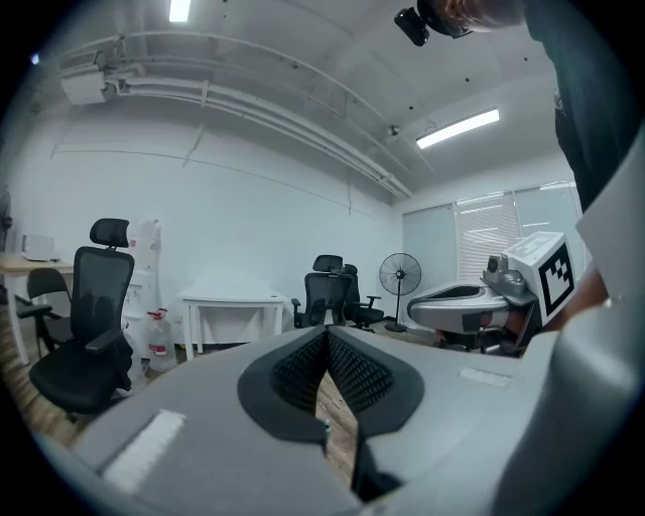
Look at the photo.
[request] Between pixel (x=219, y=190) and pixel (x=233, y=182), what's the distance (m)? Format: JSON
[reply] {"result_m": 0.18}
[request] Quick check: how far is pixel (x=375, y=220) from pixel (x=282, y=219) (m)? Format: JSON
[reply] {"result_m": 1.80}
[request] Estimate the distance from the camera to pixel (x=233, y=182). In m, please. Format: JSON
[reply] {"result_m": 1.46}
[request] Along the viewing direction, how far away is pixel (x=226, y=280) (m)? Format: JSON
[reply] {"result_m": 1.42}
[request] Please tell me the depth of pixel (x=421, y=285) as seen from the camera. In m, please. Format: JSON
[reply] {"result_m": 2.47}
[request] How much more distant from the viewpoint is pixel (x=375, y=220) than pixel (x=392, y=176) (m)? Format: JSON
[reply] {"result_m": 0.59}
